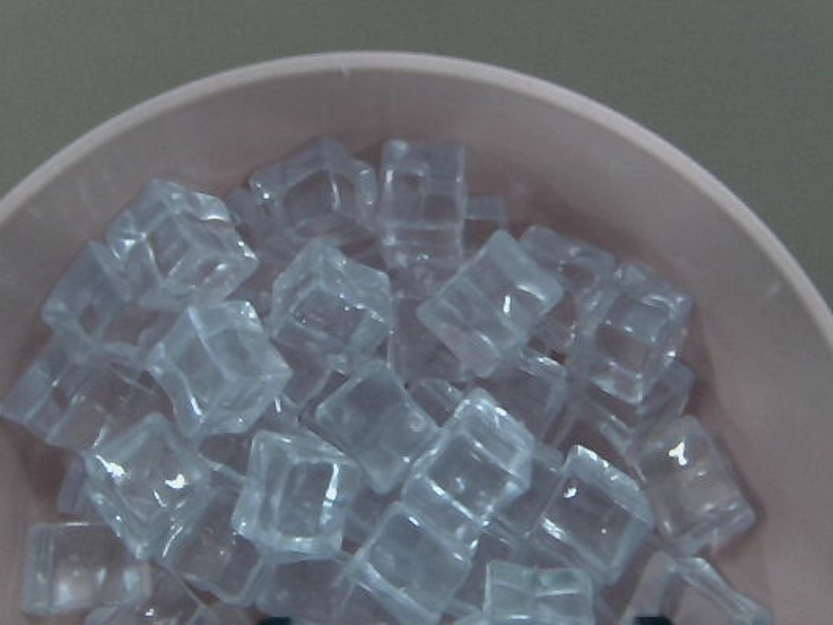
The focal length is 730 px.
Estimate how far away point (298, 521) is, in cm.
17.0
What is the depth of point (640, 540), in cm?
17.6
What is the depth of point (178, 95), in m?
0.139
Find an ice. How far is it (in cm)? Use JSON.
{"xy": [484, 314], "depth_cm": 17.3}
